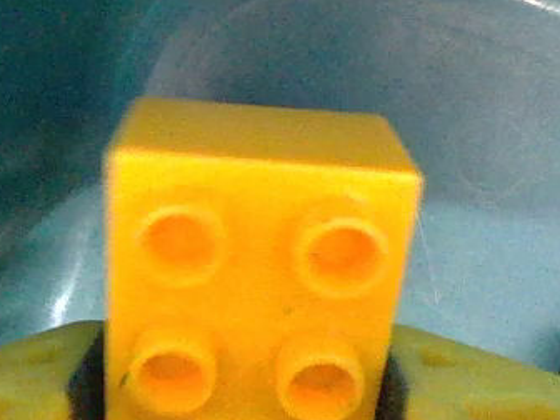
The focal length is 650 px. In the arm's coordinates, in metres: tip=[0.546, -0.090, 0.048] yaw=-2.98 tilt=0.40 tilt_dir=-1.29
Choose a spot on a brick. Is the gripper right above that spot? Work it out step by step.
Brick: pixel (259, 287)
Where the gripper would land: (237, 355)
Offset right in the image ~ 0.004 m
Offset up in the image ~ 0.017 m
Image right, in the arm's axes = (cos(yaw), sin(yaw)) = (cos(-2.98), sin(-2.98)) = (-0.987, -0.161)
Image up, in the arm's axes = (-sin(yaw), cos(yaw)) = (0.161, -0.987)
Move = offset right * image right + offset up * image up = 0.004 * (-0.987, -0.161) + 0.017 * (0.161, -0.987) = (-0.001, -0.017) m
Target = tip + move = (0.546, -0.090) + (-0.001, -0.017) = (0.545, -0.107) m
Distance to move = sqrt((-0.001)**2 + (-0.017)**2) = 0.017 m
Lined up (within 0.02 m)? 0.017 < 0.02, so yes
